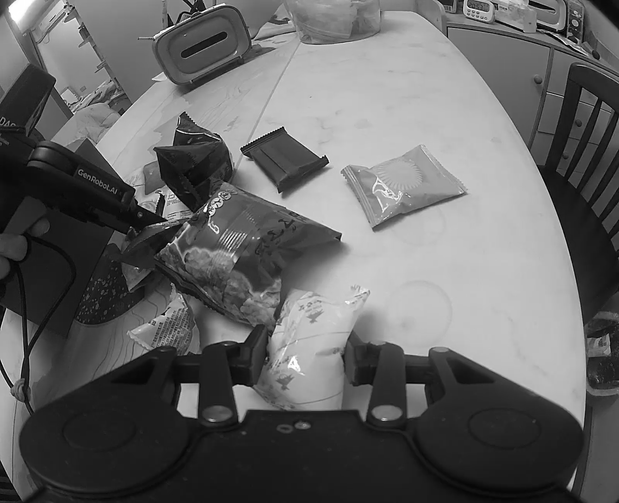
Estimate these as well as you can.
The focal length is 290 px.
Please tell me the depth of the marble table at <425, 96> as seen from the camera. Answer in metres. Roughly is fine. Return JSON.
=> {"answer_m": 0.28}
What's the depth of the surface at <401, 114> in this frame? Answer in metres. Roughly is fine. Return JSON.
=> {"answer_m": 0.27}
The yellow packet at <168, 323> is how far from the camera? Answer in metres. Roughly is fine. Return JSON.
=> {"answer_m": 0.17}
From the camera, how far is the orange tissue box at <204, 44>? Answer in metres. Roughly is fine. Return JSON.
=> {"answer_m": 0.42}
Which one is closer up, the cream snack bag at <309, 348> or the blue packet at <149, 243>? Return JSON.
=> {"answer": "cream snack bag"}
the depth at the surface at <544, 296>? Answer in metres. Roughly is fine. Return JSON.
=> {"answer_m": 0.14}
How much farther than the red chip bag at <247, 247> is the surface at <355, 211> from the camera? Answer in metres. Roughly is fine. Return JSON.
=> {"answer_m": 0.07}
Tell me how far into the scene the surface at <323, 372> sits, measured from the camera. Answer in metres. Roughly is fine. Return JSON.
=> {"answer_m": 0.11}
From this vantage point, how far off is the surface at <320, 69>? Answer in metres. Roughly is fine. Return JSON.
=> {"answer_m": 0.38}
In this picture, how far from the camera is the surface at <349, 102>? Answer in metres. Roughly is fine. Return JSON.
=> {"answer_m": 0.30}
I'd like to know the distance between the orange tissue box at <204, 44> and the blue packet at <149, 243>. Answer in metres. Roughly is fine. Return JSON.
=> {"answer_m": 0.49}
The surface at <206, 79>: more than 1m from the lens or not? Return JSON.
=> {"answer": false}
